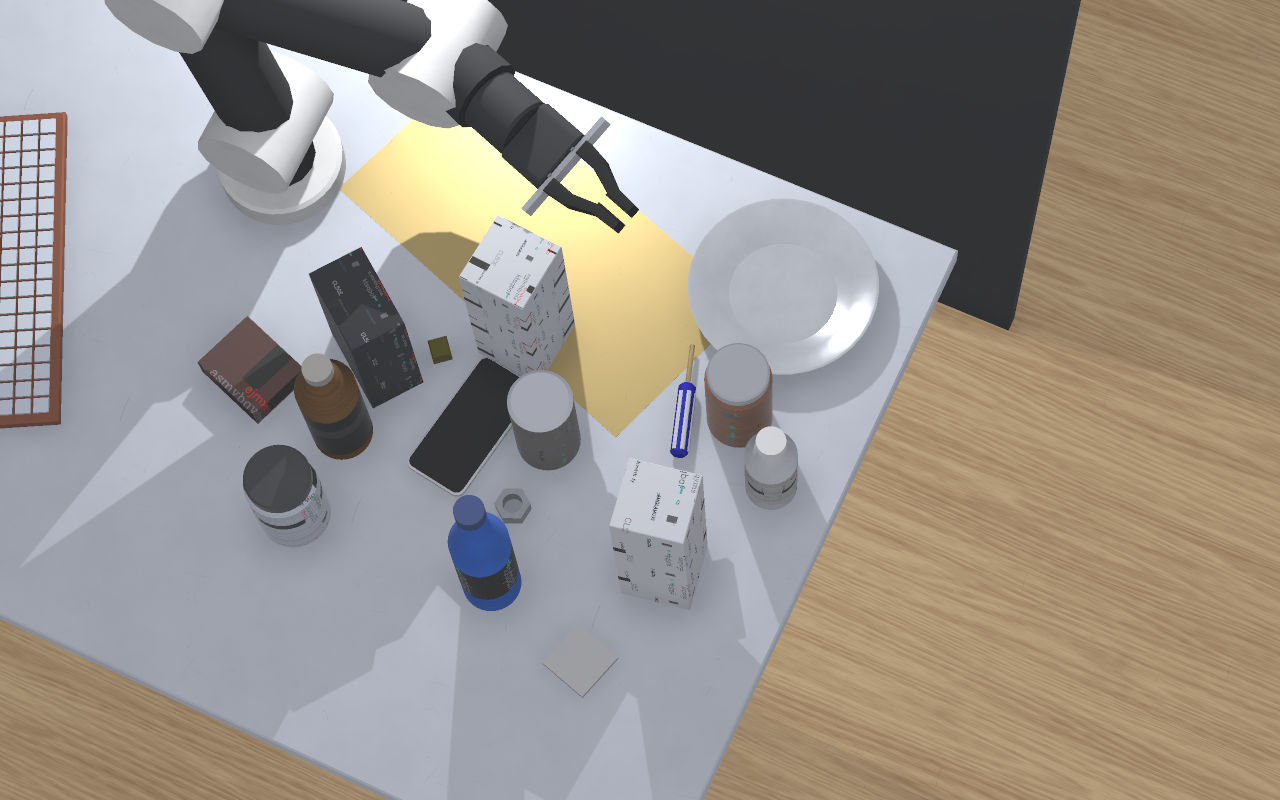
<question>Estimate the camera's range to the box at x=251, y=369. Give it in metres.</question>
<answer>The depth is 2.89 m.</answer>
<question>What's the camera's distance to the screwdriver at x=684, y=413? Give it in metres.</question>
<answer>Approximately 2.86 m.</answer>
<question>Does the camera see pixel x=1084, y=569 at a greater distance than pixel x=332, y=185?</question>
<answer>yes</answer>
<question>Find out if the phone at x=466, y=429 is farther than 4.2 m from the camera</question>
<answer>no</answer>
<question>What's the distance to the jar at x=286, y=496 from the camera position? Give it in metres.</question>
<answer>The depth is 2.75 m.</answer>
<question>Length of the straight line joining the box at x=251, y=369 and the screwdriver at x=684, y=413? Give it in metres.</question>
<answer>I get 0.45 m.</answer>
